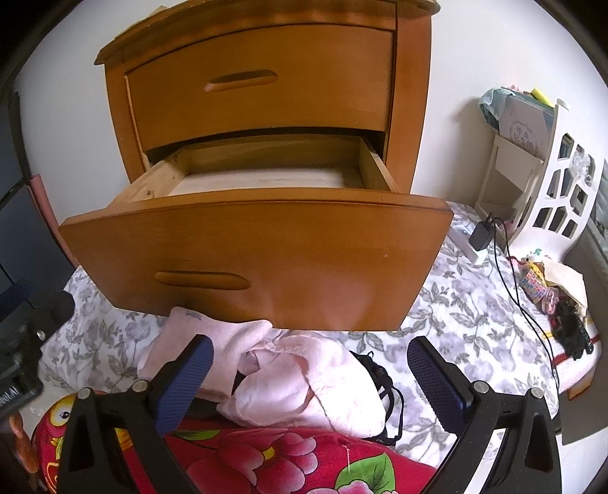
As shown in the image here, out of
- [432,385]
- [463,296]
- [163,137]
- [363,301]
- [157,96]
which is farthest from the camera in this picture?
[463,296]

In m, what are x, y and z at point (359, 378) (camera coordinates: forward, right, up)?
(0.210, 0.052, -0.110)

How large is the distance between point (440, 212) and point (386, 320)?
0.123 metres

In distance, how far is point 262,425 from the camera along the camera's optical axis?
0.157 m

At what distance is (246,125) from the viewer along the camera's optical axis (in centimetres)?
26.6

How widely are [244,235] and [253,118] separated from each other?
0.688 feet

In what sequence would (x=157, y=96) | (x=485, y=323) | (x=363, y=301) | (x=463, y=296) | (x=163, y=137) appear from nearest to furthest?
(x=363, y=301), (x=157, y=96), (x=163, y=137), (x=485, y=323), (x=463, y=296)

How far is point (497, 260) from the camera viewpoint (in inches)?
18.45

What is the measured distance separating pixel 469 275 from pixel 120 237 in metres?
0.603

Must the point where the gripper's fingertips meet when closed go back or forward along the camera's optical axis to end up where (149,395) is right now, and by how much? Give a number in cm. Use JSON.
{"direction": "back", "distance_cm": 6.9}

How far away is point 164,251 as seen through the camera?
165 mm

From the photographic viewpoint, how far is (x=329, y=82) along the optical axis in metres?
0.220

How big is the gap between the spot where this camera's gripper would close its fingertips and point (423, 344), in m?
0.063

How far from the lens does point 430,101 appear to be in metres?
0.469

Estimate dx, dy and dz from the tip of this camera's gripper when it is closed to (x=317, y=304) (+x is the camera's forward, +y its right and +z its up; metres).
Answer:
(0.070, 0.007, 0.005)

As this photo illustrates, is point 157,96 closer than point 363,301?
No

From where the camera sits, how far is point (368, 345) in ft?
1.129

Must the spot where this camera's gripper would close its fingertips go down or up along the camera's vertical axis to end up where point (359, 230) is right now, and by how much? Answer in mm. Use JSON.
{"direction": "up", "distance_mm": 60}

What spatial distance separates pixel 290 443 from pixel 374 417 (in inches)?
4.93

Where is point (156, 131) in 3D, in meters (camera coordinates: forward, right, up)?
(0.259, -0.235, 0.212)

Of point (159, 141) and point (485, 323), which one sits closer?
point (159, 141)

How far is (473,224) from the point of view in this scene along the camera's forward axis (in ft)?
1.892

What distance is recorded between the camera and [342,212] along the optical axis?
135 mm

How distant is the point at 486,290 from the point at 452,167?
1.424 feet

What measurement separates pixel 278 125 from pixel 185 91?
0.150 metres

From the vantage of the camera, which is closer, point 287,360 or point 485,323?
point 287,360

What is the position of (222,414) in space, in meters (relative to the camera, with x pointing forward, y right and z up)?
(0.163, -0.074, -0.127)
